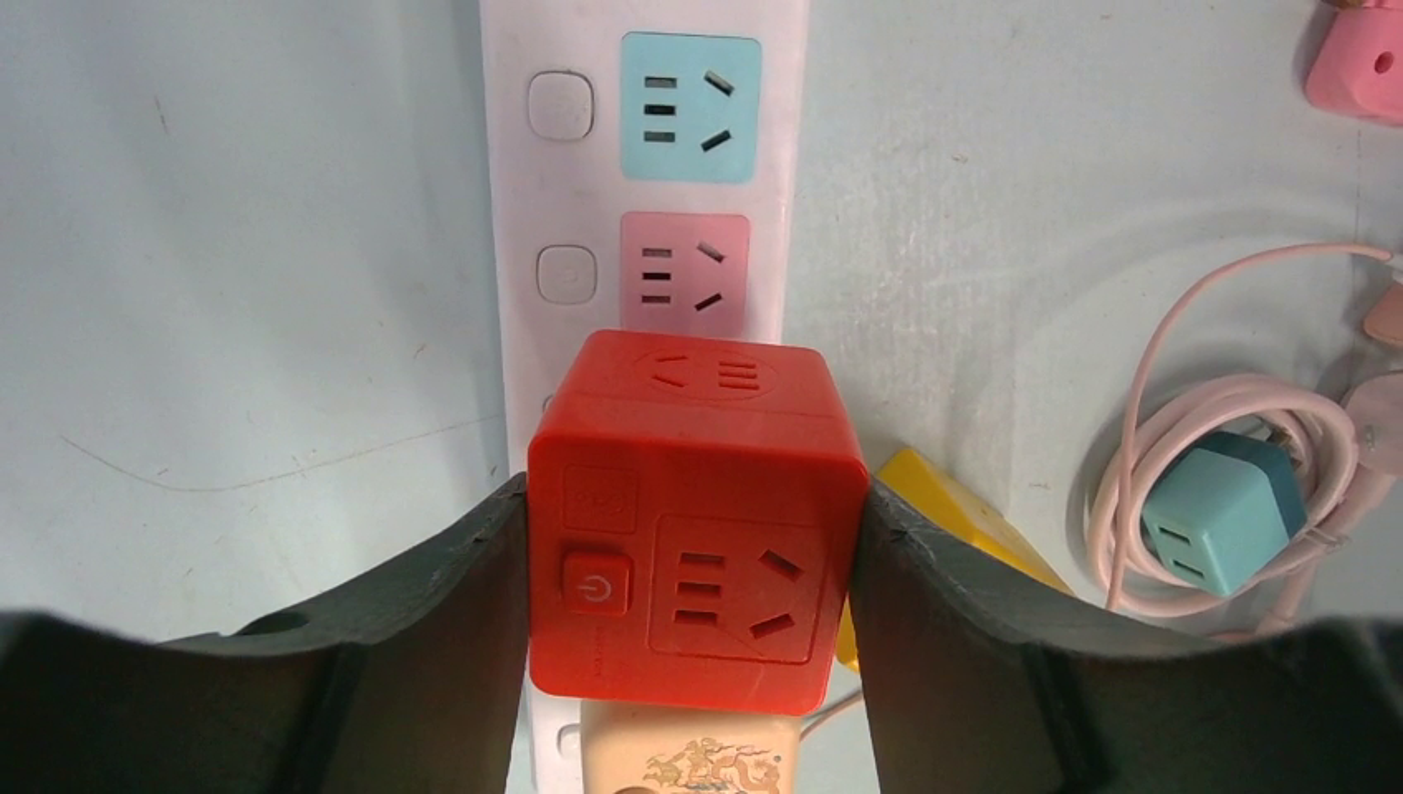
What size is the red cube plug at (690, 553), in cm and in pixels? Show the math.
True span ~ 7.7 cm
Opposite edges: (678, 706), (708, 340)
Span in the image = sqrt((708 - 678)**2 + (706 - 340)**2) = 367 px
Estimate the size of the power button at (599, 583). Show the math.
True span ~ 1.1 cm
Opposite edges: (563, 581), (628, 586)
Span in the image = sqrt((628 - 563)**2 + (586 - 581)**2) = 65 px
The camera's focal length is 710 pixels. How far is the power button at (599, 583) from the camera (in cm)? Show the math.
Distance = focal length * true span / span in the image = 710 * 1.1 / 65 = 12.0 cm
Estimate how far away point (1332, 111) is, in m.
0.221
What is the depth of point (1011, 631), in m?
0.068
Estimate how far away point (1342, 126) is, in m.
0.225
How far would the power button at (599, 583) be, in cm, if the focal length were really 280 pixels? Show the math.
Distance = focal length * true span / span in the image = 280 * 1.1 / 65 = 4.7 cm
